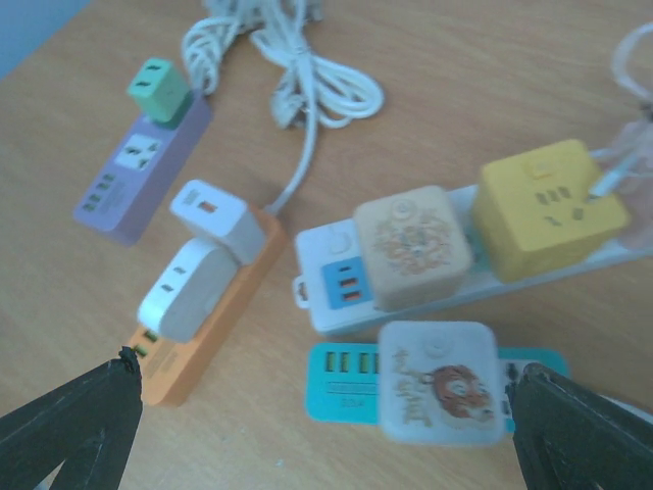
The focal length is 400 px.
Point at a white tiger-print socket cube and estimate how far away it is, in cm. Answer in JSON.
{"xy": [441, 387], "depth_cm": 18.8}
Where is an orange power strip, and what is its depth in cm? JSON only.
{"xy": [173, 366], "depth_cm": 27.4}
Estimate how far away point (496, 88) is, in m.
0.36
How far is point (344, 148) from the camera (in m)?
0.36
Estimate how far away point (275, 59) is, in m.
0.40
